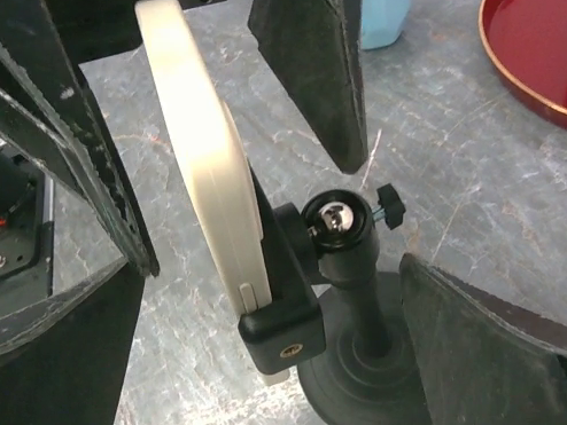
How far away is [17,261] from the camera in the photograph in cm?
42.4

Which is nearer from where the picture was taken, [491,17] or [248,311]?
[248,311]

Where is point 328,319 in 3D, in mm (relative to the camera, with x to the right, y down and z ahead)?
(31, 74, 315)

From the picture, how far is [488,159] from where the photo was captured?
1.188 ft

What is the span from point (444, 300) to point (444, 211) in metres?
0.252

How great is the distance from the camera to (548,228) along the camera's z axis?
31.9cm

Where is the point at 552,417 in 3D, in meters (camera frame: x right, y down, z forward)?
(0.041, 0.031, 0.069)

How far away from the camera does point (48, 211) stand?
464mm

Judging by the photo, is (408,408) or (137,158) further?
(137,158)

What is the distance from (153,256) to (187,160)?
0.148 ft

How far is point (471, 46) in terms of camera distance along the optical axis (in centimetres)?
43.7

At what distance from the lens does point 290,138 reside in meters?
0.432

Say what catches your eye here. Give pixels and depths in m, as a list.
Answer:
- small black round-footed stand (366, 380): 0.281 m

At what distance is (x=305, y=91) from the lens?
163 millimetres

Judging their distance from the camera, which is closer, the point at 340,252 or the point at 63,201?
the point at 340,252

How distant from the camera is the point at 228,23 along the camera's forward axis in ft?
1.877

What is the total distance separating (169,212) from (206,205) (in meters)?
0.342

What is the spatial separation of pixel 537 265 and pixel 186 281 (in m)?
0.264
